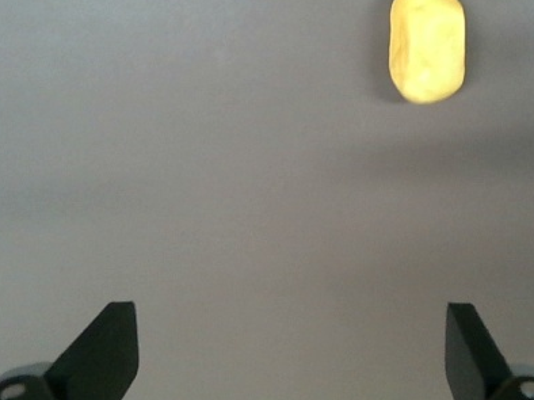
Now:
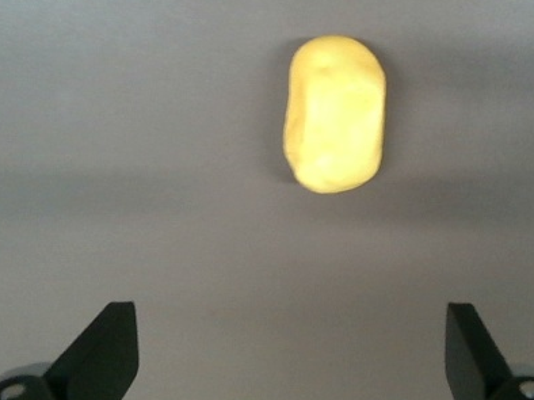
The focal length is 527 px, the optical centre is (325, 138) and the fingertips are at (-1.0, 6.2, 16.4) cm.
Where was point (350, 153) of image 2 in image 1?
[443, 67]
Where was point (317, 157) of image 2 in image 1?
[419, 74]
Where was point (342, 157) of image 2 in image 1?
[437, 71]
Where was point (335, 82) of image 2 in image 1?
[428, 15]
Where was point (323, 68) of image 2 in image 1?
[418, 6]
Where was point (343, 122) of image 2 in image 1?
[437, 45]
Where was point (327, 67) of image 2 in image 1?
[421, 5]
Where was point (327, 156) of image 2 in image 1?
[426, 72]
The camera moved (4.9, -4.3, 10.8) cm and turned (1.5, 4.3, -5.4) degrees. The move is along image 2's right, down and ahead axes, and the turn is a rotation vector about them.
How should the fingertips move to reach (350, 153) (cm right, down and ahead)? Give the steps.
Same point in image 1: (443, 67)
Lens distortion: small
Without the rotation = (443, 67) rotated by (-1.5, -4.3, 5.4) degrees = (407, 91)
Parallax in y = 91 - 153 = -62 px
Pixels from centre = 91 - 138 = -47 px
Depth = (focal length * move down - pixels from centre * move ahead) / parallax = (527 * (-4.3) - (-47) * 10.8) / (-62) = (-2266.1 - (-507.6)) / (-62) = -1758.5 / (-62) = 28.4 cm
Right of the camera = (x - centre x) * depth / focal length = (350 - 325) * 28.4 / 527 = 1.3 cm
Down from the camera = (y - centre y) * depth / focal length = (153 - 138) * 28.4 / 527 = 0.8 cm
From the fingertips = (right, down, depth) - fingertips = (1.3, 0.8, 28.4) - (-1.0, 6.2, 16.4) = (2.3, -5.4, 12.0) cm
Would closing now pinch that exact spot? no
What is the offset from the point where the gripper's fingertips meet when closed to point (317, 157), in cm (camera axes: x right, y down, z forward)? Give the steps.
Same point in image 1: (419, 74)
Lens distortion: small
Without the rotation = (419, 74) rotated by (-1.5, -4.3, 5.4) degrees = (383, 96)
Parallax in x = 383 - 317 = 66 px
Pixels from centre = 383 - 325 = 58 px
Depth = (focal length * move right - pixels from centre * move ahead) / parallax = (527 * 4.9 - 58 * 10.8) / 66 = (2582.3 - 626.4) / 66 = 1955.9 / 66 = 29.6 cm
Right of the camera = (x - centre x) * depth / focal length = (317 - 325) * 29.6 / 527 = -0.4 cm
Down from the camera = (y - centre y) * depth / focal length = (157 - 138) * 29.6 / 527 = 1.1 cm
From the fingertips = (right, down, depth) - fingertips = (-0.4, 1.1, 29.6) - (-1.0, 6.2, 16.4) = (0.6, -5.1, 13.2) cm
Would closing now pinch that exact spot? no
